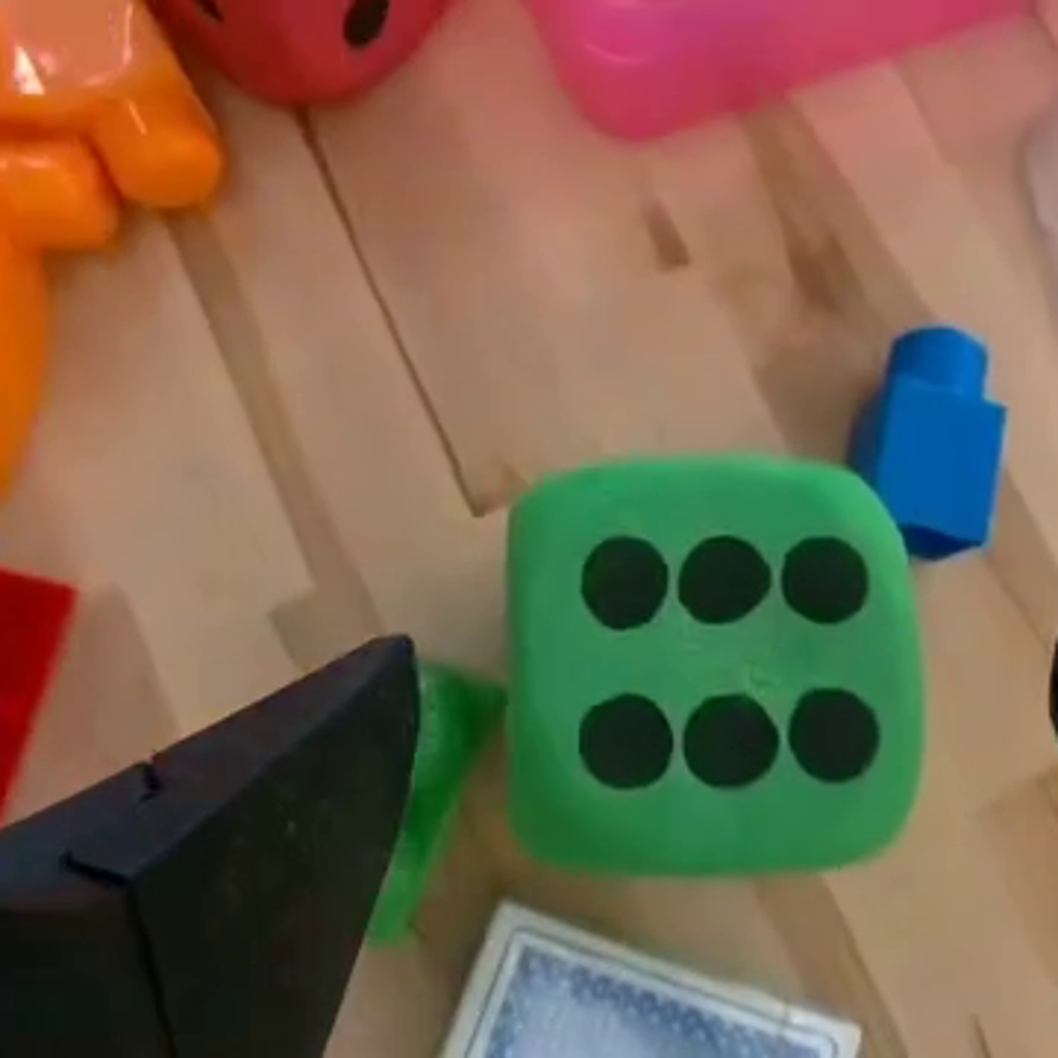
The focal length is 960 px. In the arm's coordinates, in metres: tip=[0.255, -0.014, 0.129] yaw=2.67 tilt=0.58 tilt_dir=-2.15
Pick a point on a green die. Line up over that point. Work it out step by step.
Green die: pixel (718, 706)
Where the gripper would land: (703, 708)
Offset right in the image ≈ 0.002 m
Offset up in the image ≈ 0.000 m
Image right, in the arm's axes = (cos(yaw), sin(yaw)) = (cos(2.67), sin(2.67)) = (-0.891, 0.454)
Image up, in the arm's axes = (-sin(yaw), cos(yaw)) = (-0.454, -0.891)
Move = offset right * image right + offset up * image up = 0.002 * (-0.891, 0.454) + 0.000 * (-0.454, -0.891) = (-0.002, 0.001) m
Goal = tip + move = (0.255, -0.014) + (-0.002, 0.001) = (0.253, -0.013) m
Distance to move = sqrt((-0.002)^2 + 0.001^2) = 0.002 m
Already lined up (within 0.02 m)? 0.002 < 0.02, so yes
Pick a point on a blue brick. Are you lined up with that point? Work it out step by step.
Blue brick: pixel (936, 436)
Where the gripper would land: (703, 708)
Offset right in the image ≈ 0.064 m
Offset up in the image ≈ 0.068 m
Image right, in the arm's axes = (cos(yaw), sin(yaw)) = (cos(2.67), sin(2.67)) = (-0.891, 0.454)
Image up, in the arm's axes = (-sin(yaw), cos(yaw)) = (-0.454, -0.891)
Move = offset right * image right + offset up * image up = 0.064 * (-0.891, 0.454) + 0.068 * (-0.454, -0.891) = (-0.088, -0.032) m
Goal = tip + move = (0.255, -0.014) + (-0.088, -0.032) = (0.167, -0.046) m
Distance to move = sqrt((-0.088)^2 + (-0.032)^2) = 0.094 m
Lined up (within 0.02 m)? 0.094 >= 0.02, so no
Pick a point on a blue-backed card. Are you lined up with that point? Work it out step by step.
Blue-backed card: pixel (659, 997)
Where the gripper would land: (703, 708)
Offset right in the image ≈ -0.005 m
Offset up in the image ≈ -0.064 m
Image right, in the arm's axes = (cos(yaw), sin(yaw)) = (cos(2.67), sin(2.67)) = (-0.891, 0.454)
Image up, in the arm's axes = (-sin(yaw), cos(yaw)) = (-0.454, -0.891)
Move = offset right * image right + offset up * image up = -0.005 * (-0.891, 0.454) + (-0.064) * (-0.454, -0.891) = (0.034, 0.055) m
Goal = tip + move = (0.255, -0.014) + (0.034, 0.055) = (0.289, 0.041) m
Distance to move = sqrt(0.034^2 + 0.055^2) = 0.065 m
Lined up (within 0.02 m)? 0.065 >= 0.02, so no
